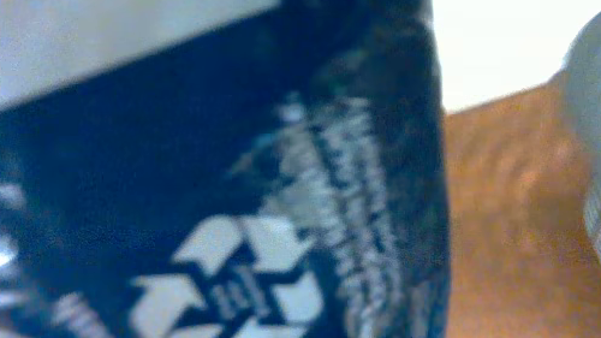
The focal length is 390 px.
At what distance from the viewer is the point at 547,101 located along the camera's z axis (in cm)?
48.5

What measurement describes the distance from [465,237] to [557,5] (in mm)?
277

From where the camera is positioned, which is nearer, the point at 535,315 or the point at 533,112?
the point at 535,315

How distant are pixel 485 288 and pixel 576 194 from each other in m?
0.149

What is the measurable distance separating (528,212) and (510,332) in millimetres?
136

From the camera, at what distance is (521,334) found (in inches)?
16.31

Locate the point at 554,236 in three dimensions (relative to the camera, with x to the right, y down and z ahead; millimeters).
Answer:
(286, 76, 431)

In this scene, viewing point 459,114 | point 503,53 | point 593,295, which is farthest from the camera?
point 459,114

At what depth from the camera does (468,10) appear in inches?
15.59

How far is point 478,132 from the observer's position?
1.673 ft

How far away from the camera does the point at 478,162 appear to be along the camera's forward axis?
1.628ft

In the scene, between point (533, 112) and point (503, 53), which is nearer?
point (503, 53)

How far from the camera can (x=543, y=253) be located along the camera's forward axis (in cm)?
43.0

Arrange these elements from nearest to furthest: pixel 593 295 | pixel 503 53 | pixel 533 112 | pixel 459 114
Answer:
1. pixel 593 295
2. pixel 503 53
3. pixel 533 112
4. pixel 459 114

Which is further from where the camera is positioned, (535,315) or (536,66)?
(536,66)

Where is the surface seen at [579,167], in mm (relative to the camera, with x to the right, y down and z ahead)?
(325, -1, 442)

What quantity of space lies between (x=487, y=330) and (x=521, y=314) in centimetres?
4.0

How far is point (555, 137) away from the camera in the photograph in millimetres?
465

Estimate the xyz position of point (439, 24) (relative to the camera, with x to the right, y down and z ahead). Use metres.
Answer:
(0.147, -0.153, 0.405)

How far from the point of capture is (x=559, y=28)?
16.60 inches

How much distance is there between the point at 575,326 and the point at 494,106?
0.899ft

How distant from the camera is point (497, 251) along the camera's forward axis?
0.452 m

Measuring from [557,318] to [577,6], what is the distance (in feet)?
1.083
